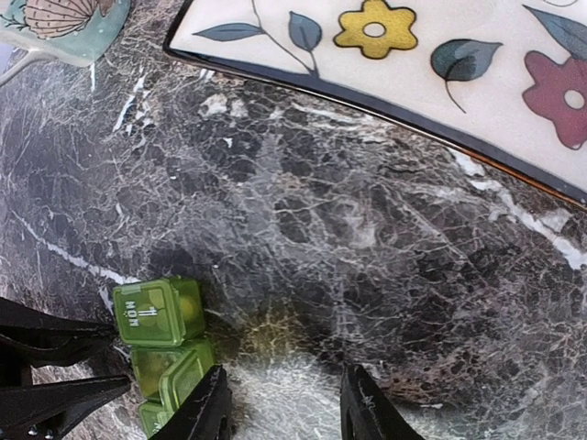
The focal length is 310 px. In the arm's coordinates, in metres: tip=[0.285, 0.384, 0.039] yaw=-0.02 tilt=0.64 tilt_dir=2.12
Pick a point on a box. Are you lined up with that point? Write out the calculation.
Box: at (165, 344)
Spot straight below the gripper: (311, 355)
Error right in the picture ≈ -0.055 m
Error up in the picture ≈ 0.003 m
Picture right, in the arm's axes = (cos(yaw), sin(yaw)) = (cos(-0.02), sin(-0.02)) = (1.000, -0.020)
Picture up, in the arm's axes = (-sin(yaw), cos(yaw)) = (0.020, 1.000)
Move = error right * picture right + error up * picture up = -0.055 * (1.000, -0.020) + 0.003 * (0.020, 1.000) = (-0.055, 0.004) m
Goal = tip + move = (0.285, 0.384) + (-0.055, 0.004) = (0.230, 0.388) m
Length of the move = sqrt((-0.055)^2 + 0.004^2) = 0.055 m
Lined up (within 0.02 m)? 0.055 >= 0.02, so no
